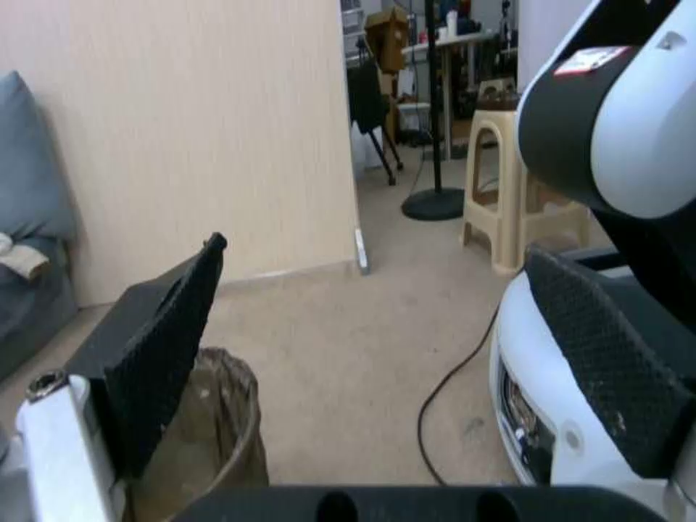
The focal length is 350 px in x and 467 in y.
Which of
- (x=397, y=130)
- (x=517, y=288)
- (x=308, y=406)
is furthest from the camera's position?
(x=397, y=130)

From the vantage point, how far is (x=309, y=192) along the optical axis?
4.829 ft

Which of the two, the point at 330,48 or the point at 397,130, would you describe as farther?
the point at 397,130

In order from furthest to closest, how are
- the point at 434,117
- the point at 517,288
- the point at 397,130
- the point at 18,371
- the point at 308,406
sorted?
the point at 397,130
the point at 434,117
the point at 18,371
the point at 308,406
the point at 517,288

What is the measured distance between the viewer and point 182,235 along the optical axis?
1.48 metres

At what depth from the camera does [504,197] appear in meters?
1.26

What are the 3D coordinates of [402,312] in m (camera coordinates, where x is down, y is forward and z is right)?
(0.121, 1.168, 0.169)

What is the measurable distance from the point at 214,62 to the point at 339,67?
47.3 centimetres

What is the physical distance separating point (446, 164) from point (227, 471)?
9.082ft

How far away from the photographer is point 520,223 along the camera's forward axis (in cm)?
124.3

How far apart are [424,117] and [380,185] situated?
1588mm

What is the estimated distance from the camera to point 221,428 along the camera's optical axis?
569 mm

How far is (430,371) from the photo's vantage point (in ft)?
2.99

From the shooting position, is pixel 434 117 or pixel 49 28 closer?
pixel 49 28

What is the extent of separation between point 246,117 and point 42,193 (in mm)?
771

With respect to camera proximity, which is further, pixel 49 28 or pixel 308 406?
pixel 49 28

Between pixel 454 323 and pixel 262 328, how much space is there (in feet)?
2.05

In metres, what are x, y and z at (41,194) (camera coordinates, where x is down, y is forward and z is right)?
(-0.192, 1.283, -1.137)

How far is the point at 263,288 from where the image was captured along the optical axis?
57.23 inches

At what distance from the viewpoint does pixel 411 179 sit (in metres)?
2.66

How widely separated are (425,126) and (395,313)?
3087 millimetres

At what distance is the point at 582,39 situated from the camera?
50.8cm

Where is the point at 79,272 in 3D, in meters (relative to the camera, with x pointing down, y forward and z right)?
(0.026, 1.479, -1.149)
